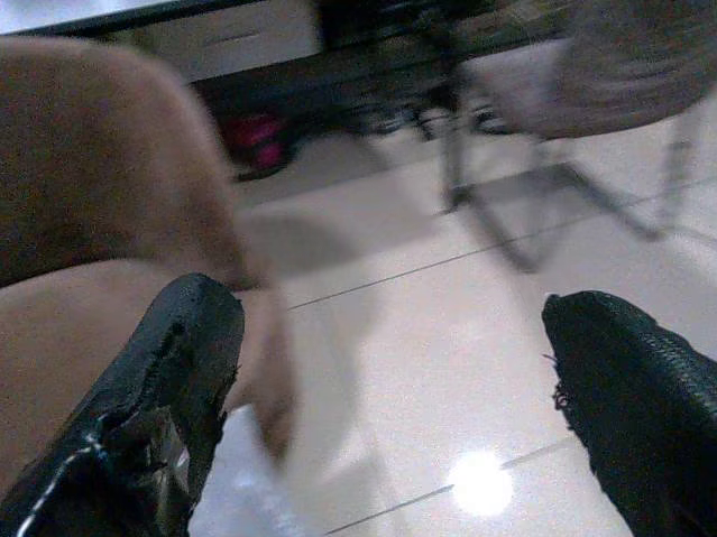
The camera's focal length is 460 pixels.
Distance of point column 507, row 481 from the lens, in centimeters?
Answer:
about 80.7 cm
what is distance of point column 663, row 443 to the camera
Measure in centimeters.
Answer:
about 6.5 cm
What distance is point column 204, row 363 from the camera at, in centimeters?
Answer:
about 7.6 cm
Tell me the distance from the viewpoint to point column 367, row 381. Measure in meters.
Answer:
about 1.004 m
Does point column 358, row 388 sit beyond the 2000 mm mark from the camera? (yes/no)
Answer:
no
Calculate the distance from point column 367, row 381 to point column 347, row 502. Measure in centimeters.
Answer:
about 25.6 cm
